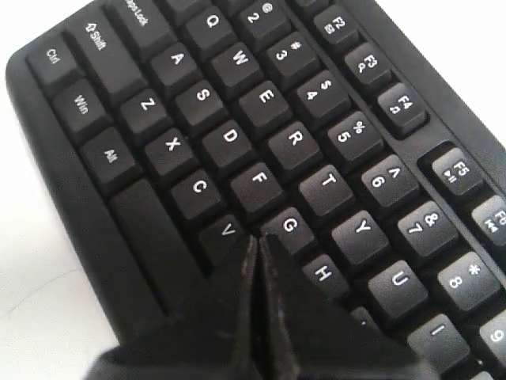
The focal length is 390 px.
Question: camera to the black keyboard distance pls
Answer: Around 15 centimeters.

